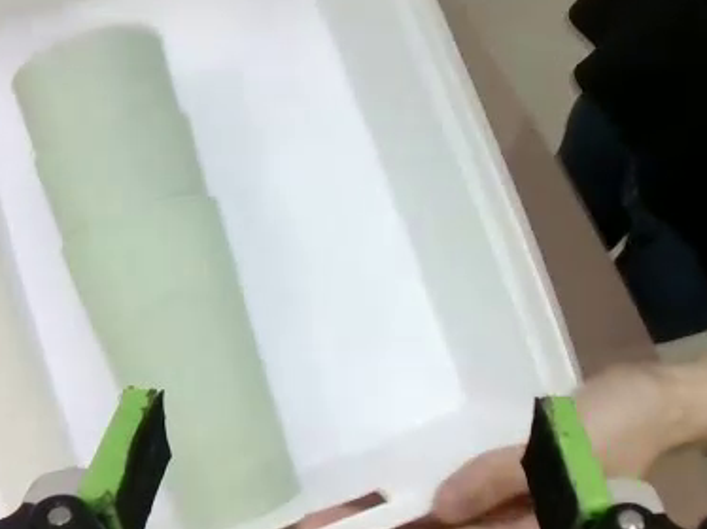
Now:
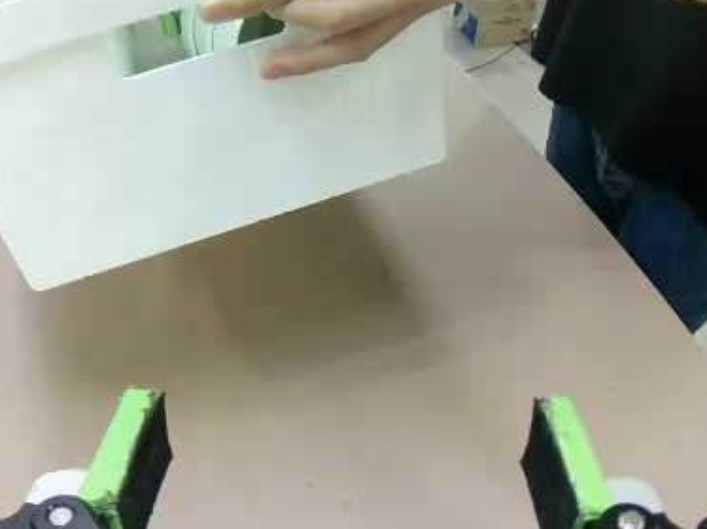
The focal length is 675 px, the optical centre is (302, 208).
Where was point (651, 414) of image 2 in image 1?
out of view
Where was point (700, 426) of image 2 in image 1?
out of view
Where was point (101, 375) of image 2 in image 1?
hidden
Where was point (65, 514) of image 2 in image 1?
on the gripper
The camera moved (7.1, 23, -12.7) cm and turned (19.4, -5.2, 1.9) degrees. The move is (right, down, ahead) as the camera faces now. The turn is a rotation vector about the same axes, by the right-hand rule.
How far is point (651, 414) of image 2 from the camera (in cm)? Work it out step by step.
Match in image 1: out of view, so can't triangulate
Depth ~ 42.6 cm
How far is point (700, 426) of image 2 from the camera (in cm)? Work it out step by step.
Match in image 1: out of view, so can't triangulate
Depth ~ 41.5 cm
